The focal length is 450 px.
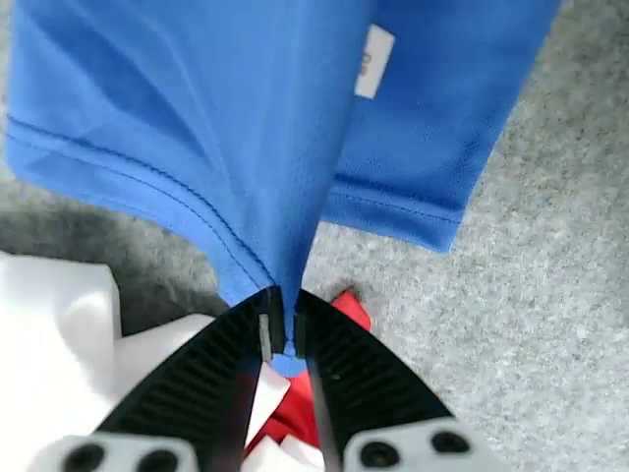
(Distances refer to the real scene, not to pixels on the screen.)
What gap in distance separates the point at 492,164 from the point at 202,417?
0.148 metres

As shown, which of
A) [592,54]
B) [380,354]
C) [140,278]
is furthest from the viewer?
[140,278]

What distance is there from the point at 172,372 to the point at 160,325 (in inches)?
4.56

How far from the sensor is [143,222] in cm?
19.3

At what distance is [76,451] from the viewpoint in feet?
0.236

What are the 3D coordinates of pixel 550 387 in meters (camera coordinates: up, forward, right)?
(-0.079, 0.225, 0.125)

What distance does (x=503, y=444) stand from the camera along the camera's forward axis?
242mm

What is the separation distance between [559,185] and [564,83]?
0.041 metres

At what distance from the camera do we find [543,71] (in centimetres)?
16.5

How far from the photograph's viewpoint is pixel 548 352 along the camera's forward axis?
0.709ft

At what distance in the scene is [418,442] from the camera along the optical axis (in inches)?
2.88

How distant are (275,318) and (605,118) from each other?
14.9 cm

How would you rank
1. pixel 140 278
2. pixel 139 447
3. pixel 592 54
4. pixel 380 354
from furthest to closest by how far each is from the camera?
pixel 140 278 → pixel 592 54 → pixel 380 354 → pixel 139 447

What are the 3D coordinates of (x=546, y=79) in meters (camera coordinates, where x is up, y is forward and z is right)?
(0.056, 0.165, 0.090)

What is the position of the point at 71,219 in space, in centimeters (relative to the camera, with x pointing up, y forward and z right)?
(0.5, 19.3, -10.0)

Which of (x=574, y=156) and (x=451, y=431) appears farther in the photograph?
(x=574, y=156)

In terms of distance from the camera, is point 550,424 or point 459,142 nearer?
point 459,142

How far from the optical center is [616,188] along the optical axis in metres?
0.182

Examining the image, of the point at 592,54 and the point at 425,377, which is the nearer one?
the point at 592,54

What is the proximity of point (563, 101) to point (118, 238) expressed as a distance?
18.8cm

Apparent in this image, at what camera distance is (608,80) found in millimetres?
165

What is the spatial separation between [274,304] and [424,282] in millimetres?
100

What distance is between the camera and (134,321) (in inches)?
8.44
